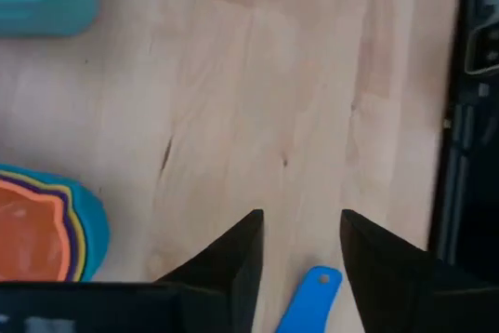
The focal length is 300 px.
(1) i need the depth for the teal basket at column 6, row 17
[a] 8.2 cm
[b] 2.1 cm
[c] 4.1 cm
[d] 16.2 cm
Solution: d
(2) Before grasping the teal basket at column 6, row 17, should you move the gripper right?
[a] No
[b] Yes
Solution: a
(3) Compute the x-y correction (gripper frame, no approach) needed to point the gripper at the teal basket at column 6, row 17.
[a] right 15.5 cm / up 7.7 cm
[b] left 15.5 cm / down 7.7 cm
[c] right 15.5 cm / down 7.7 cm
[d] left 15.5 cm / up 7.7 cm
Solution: d
